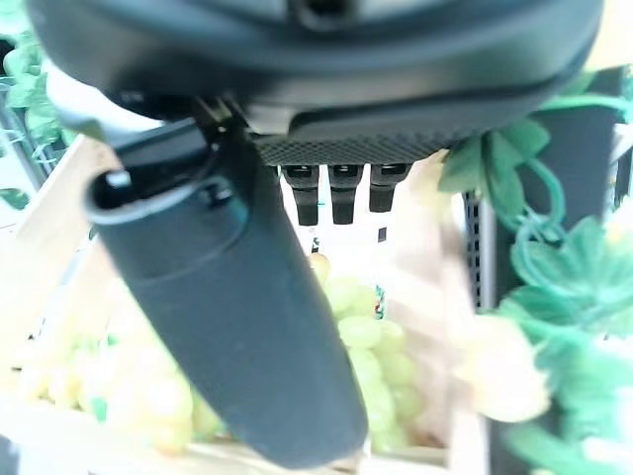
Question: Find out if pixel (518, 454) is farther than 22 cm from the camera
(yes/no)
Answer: no

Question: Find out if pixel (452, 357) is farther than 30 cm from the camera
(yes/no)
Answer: no

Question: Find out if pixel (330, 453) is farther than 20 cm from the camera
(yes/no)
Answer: no

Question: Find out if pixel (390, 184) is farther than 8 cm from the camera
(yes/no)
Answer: yes

